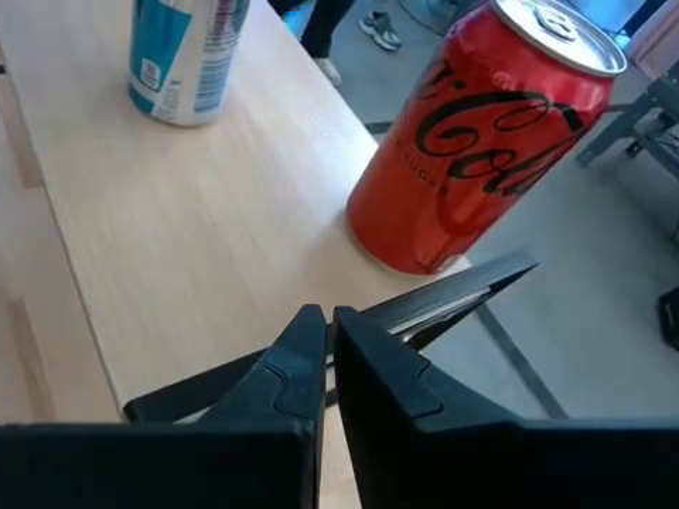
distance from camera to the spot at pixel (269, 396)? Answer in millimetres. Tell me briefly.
Roughly 64 mm.
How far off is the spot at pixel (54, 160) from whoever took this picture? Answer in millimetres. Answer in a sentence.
It's about 201 mm away.
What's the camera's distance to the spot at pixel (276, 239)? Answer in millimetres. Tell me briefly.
226 mm, roughly.
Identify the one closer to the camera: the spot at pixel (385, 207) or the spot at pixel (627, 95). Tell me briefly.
The spot at pixel (385, 207), it seems.
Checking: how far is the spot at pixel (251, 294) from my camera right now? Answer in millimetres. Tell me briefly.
Around 204 mm.
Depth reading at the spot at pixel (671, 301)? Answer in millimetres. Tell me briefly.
Somewhere near 2024 mm.
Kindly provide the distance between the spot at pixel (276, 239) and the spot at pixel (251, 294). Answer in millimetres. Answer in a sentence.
The distance is about 35 mm.
